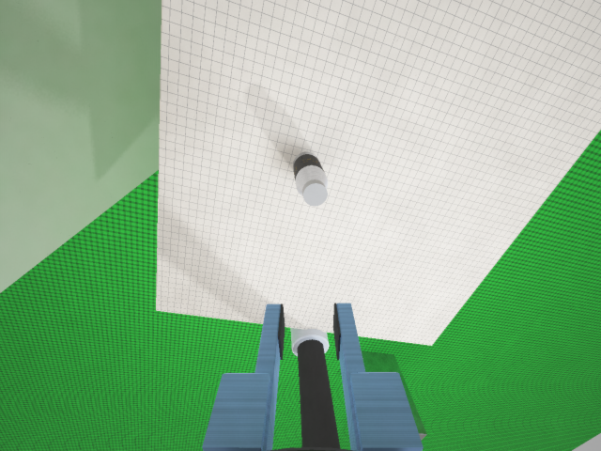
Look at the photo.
What distance is point (542, 241) from the camera at? about 1.609 meters
Out of point (250, 365) and the bottle at (310, 178), which one is the farther away? point (250, 365)
How far away from the viewer does point (512, 318) sit? about 1.951 meters
Does the camera see point (276, 120) from a shorter distance than point (233, 267)? (Y/N) Y
Give me the depth of point (340, 27). about 0.339 meters
Where along the depth axis is point (257, 224), counting from the camera? about 0.472 meters
how far between point (250, 365) and the bottle at (310, 178) about 2.065 meters
